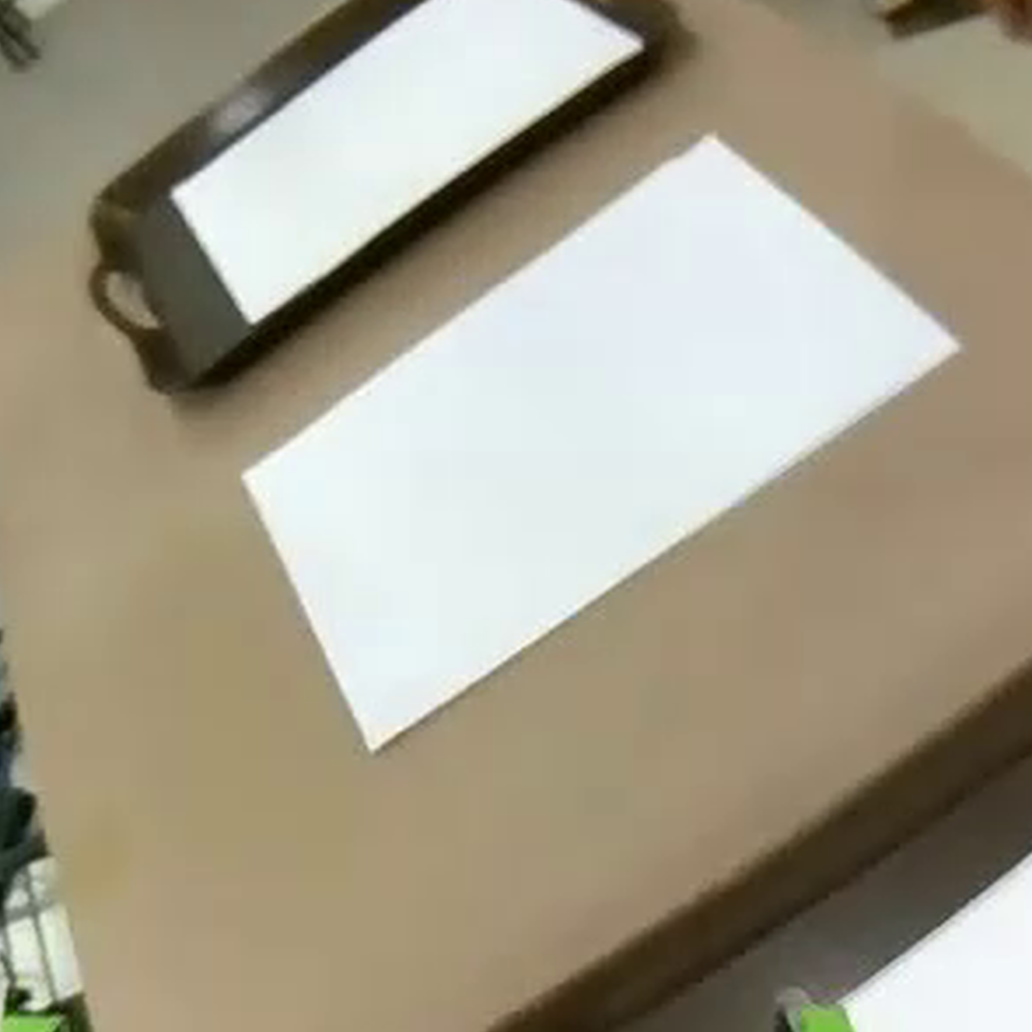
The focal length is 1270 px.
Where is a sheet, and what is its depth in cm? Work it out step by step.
Pixel: (701, 337)
Opposite edges: (304, 607), (837, 240)
Apparent size = √((837 - 304)² + (607 - 240)²) = 647 px
Actual size ≈ 31.8 cm
Distance = focal length · actual size / apparent size = 1270 · 31.8 / 647 = 62.4 cm
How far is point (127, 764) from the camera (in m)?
0.63
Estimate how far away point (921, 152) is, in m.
0.56
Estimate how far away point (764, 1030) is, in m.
0.41
